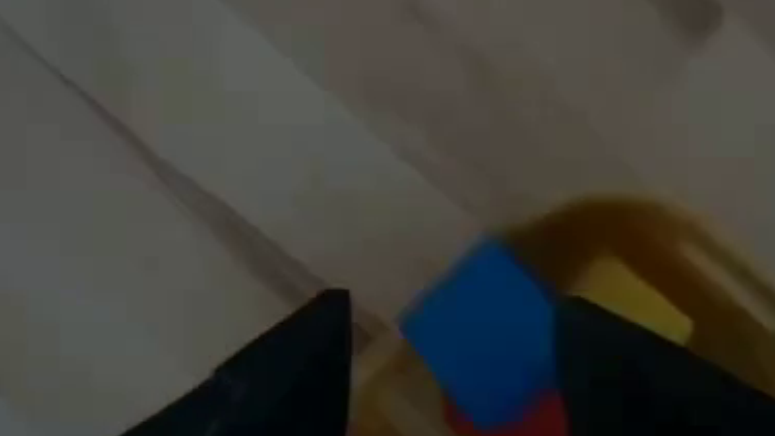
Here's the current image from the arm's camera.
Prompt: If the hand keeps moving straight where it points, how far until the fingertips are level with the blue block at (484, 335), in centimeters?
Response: 3.2cm

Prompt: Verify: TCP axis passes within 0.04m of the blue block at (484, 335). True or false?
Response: True

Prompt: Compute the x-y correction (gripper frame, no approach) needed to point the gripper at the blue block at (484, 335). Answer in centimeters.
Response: 0.8cm right, 2.3cm down

